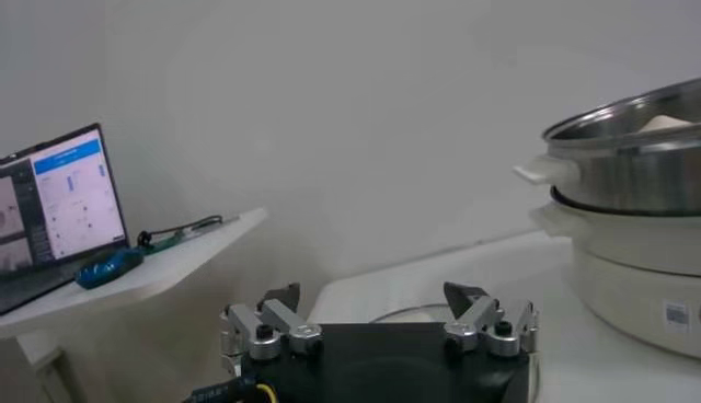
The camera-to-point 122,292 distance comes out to 0.387m.
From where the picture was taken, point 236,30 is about 0.731m away.
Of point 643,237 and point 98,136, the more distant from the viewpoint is point 98,136.
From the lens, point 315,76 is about 0.724m away.
